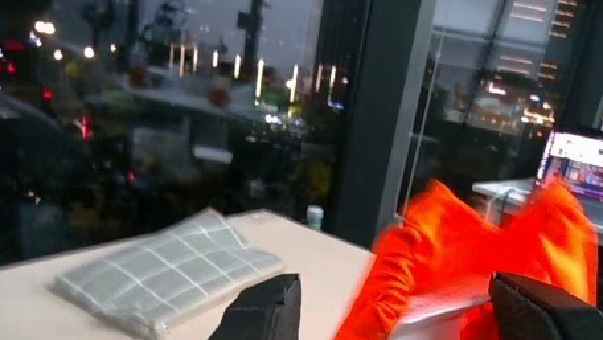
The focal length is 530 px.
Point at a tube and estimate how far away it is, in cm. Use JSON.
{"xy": [439, 318], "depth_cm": 10.4}
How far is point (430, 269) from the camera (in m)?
0.118
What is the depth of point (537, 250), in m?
0.110
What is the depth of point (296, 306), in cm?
9.8
